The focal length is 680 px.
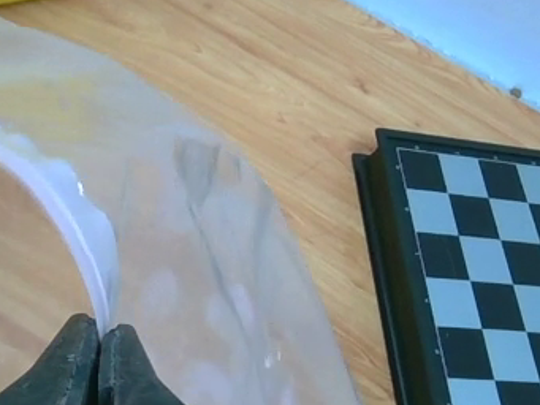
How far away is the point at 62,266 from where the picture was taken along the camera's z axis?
0.430m

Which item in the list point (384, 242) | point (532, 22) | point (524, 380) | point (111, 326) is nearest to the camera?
point (111, 326)

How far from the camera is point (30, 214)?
0.438 meters

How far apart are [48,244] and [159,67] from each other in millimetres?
185

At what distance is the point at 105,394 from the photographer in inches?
3.86

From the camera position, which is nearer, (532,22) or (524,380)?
(524,380)

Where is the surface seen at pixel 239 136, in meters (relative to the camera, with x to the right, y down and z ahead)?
(-0.025, -0.051, 0.543)

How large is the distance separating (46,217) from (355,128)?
27.6 cm

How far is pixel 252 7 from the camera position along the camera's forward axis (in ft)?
2.041

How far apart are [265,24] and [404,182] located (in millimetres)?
193

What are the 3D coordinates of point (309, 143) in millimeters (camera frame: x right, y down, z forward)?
(29, -47, 569)

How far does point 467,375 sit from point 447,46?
0.349m

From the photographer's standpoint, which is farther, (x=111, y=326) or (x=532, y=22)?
(x=532, y=22)

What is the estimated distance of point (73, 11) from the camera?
539mm

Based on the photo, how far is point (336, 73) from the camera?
2.034ft

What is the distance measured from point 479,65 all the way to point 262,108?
0.841ft

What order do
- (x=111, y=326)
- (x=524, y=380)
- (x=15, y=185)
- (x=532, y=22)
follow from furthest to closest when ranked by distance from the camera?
(x=532, y=22) → (x=524, y=380) → (x=15, y=185) → (x=111, y=326)

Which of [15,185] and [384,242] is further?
[384,242]

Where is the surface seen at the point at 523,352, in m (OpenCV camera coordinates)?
(0.168, 0.103, 0.499)

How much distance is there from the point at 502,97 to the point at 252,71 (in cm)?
24.8

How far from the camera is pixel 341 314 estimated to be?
501 millimetres

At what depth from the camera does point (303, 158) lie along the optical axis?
1.828 ft

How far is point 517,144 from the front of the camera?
0.663m
